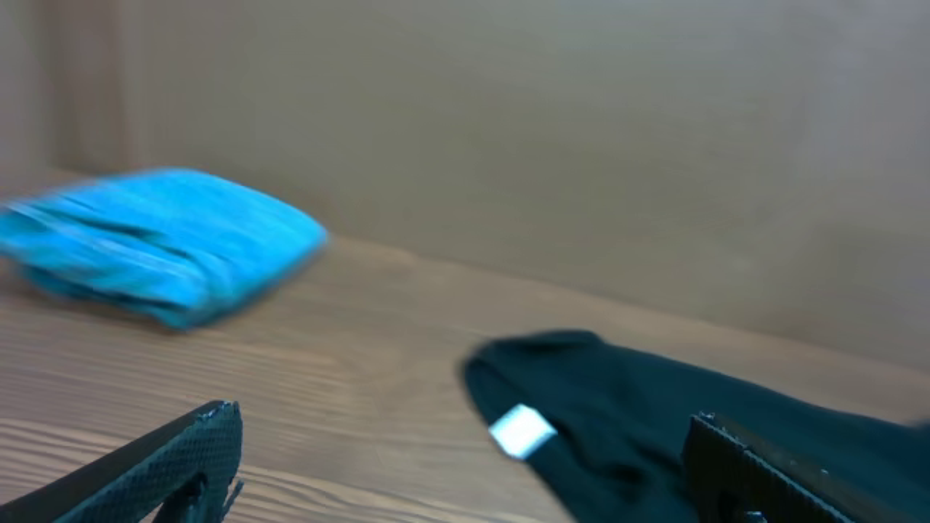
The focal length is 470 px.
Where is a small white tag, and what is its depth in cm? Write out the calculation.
Position in the image: (520, 430)
Edges: (502, 447), (540, 415)
Size in pixels = sqrt((540 - 502)**2 + (447 - 415)**2) = 50 px
Physical size ~ 4.2 cm
Depth = focal length * physical size / size in pixels = 470 * 4.2 / 50 = 39.5 cm
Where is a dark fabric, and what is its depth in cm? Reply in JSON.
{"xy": [615, 394], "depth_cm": 42.5}
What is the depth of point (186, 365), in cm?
36.8
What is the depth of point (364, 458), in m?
0.330
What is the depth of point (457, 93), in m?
0.565
